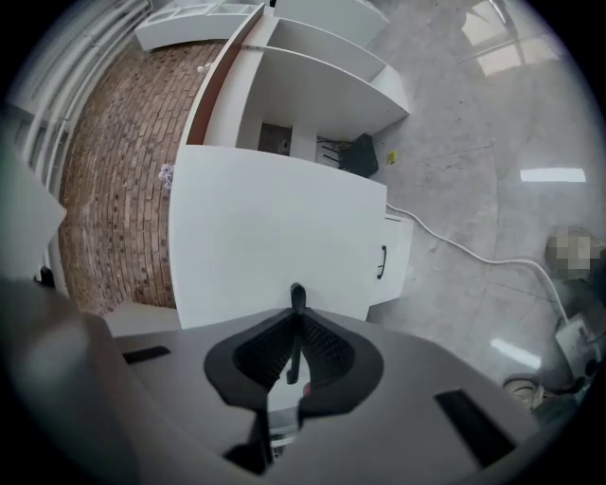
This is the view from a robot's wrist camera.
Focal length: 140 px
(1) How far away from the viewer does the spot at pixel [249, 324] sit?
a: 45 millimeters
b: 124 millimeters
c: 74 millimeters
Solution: c: 74 millimeters
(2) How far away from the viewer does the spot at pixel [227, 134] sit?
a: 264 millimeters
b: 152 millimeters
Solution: a: 264 millimeters
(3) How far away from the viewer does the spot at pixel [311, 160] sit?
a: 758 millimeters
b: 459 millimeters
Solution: a: 758 millimeters
